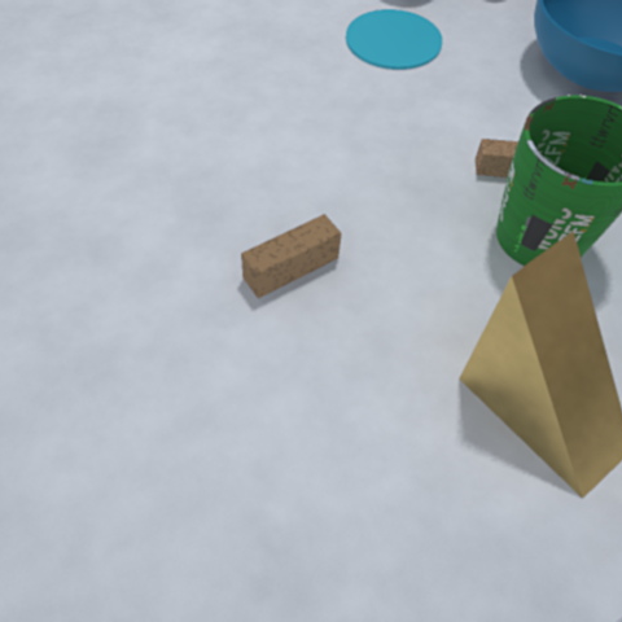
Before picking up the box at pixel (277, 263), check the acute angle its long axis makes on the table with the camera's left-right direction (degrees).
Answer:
roughly 33 deg
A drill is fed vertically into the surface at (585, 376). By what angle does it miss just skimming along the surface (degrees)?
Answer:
roughly 42 deg
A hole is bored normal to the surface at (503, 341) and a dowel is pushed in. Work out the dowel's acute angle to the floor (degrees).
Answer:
roughly 0 deg
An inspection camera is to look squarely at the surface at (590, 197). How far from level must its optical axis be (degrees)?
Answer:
roughly 2 deg
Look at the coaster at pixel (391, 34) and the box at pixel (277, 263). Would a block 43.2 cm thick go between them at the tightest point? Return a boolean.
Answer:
false
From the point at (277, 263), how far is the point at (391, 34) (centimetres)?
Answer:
roughly 33.6 cm
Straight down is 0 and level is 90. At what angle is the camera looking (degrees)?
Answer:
roughly 34 deg
